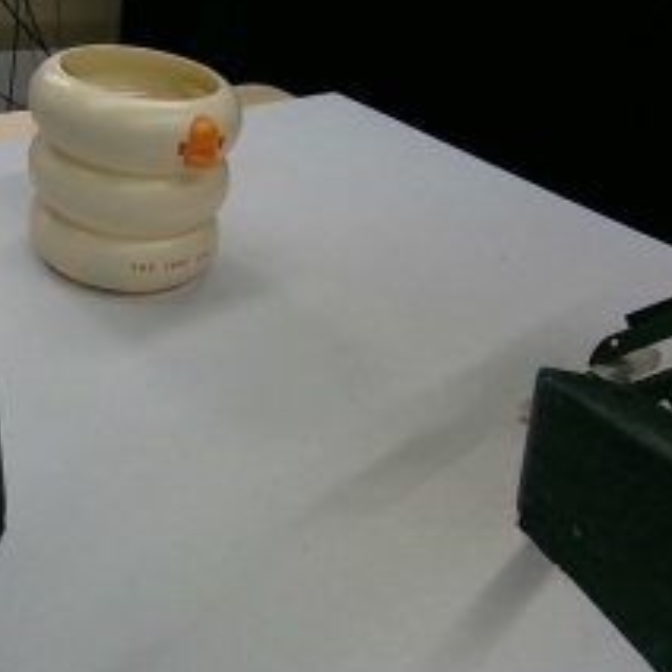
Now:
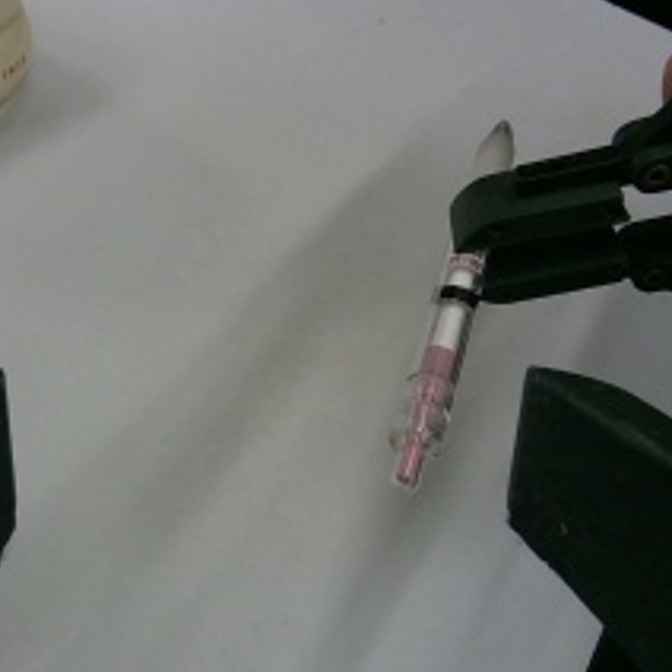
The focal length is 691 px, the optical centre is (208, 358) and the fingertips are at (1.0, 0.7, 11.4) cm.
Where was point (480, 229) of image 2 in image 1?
[599, 346]
